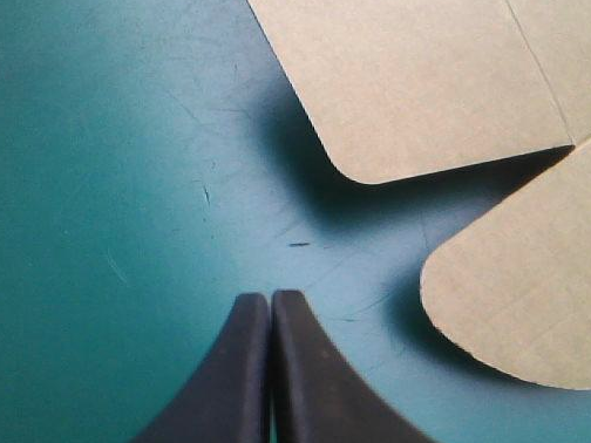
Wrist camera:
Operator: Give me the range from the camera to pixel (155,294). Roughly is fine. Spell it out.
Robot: twenty-six centimetres
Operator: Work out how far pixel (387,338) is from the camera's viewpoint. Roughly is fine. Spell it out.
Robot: twenty-six centimetres
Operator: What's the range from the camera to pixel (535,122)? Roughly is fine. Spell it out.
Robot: twenty-three centimetres
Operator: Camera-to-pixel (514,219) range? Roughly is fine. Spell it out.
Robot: twenty-three centimetres
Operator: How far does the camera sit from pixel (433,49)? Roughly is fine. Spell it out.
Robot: twenty-two centimetres
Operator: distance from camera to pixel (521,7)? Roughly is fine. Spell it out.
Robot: twenty-three centimetres
